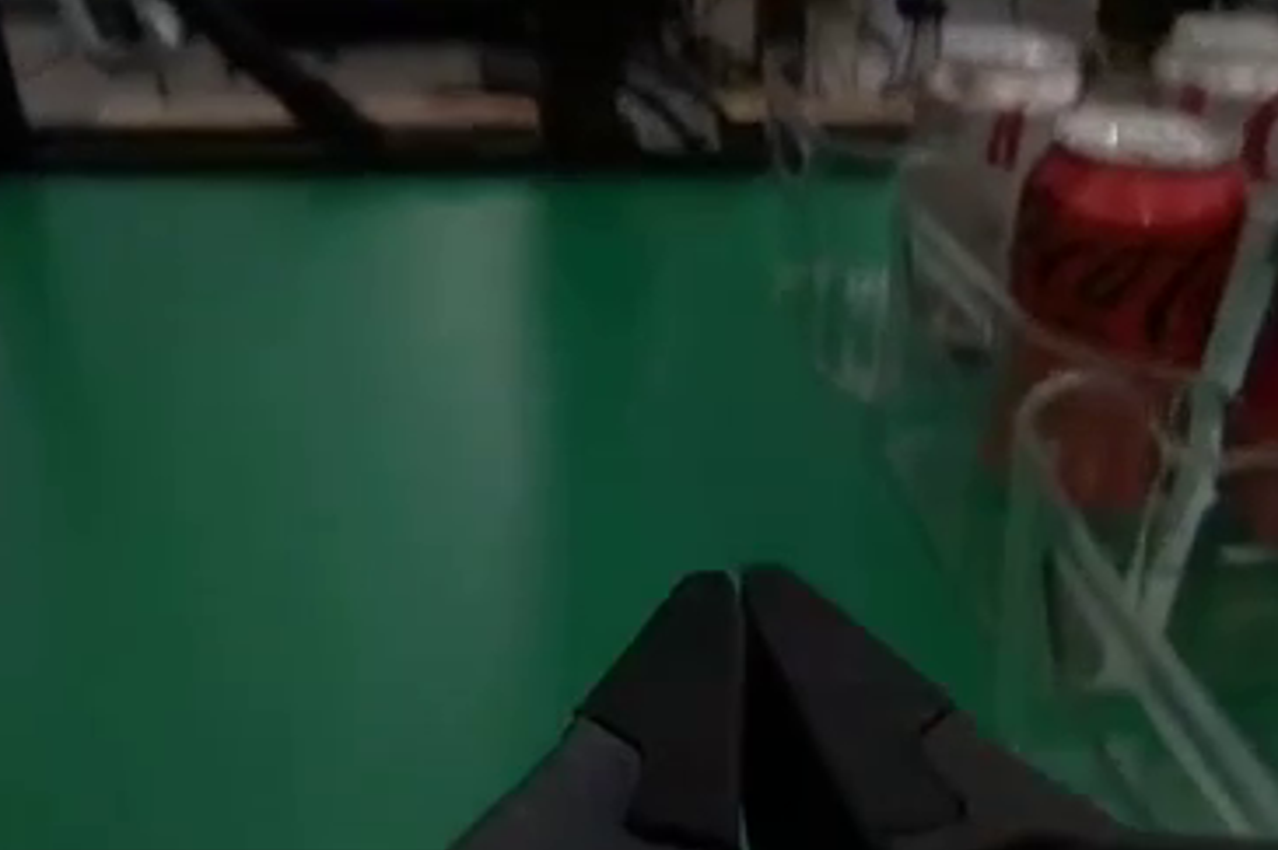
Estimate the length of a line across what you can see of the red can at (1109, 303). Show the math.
Real span: about 5.9 cm
Endpoints: (1013, 276), (1208, 332)
Span in the image = sqrt((1208 - 1013)^2 + (332 - 276)^2) = 203 px
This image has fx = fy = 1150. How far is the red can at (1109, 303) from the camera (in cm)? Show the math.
Distance from the camera = focal length * real span / span in the image = 1150 * 5.9 / 203 = 33.4 cm
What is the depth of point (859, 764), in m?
0.07
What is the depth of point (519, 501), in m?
0.39
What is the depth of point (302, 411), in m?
0.45
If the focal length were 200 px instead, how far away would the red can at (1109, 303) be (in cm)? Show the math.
Distance from the camera = focal length * real span / span in the image = 200 * 5.9 / 203 = 5.8 cm
